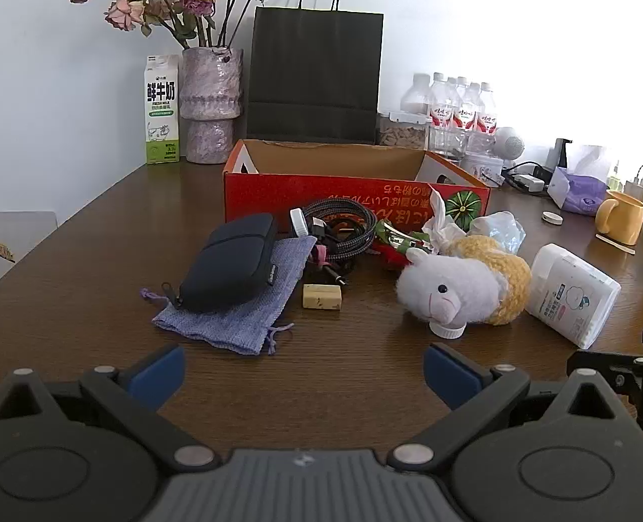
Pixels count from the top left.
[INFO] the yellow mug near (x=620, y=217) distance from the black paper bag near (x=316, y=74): 63.9 cm
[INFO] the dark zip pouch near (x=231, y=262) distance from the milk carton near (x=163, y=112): 56.4 cm
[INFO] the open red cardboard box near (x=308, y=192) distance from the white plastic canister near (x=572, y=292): 28.8 cm
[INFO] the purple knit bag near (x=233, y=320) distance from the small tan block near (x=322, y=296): 7.6 cm
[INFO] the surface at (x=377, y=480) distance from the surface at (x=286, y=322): 23.8 cm
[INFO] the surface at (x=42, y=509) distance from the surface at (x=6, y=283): 38.0 cm
